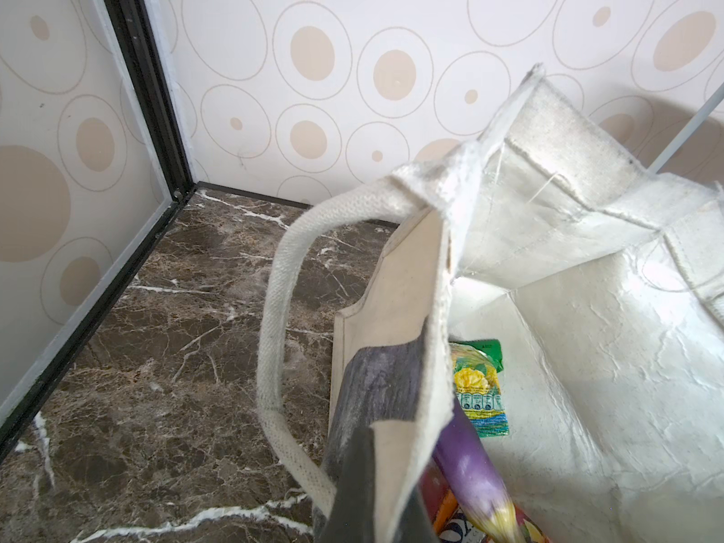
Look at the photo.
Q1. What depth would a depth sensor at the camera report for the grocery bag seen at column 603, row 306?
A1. ~23 centimetres

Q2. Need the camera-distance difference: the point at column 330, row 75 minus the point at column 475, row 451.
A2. ~22 centimetres

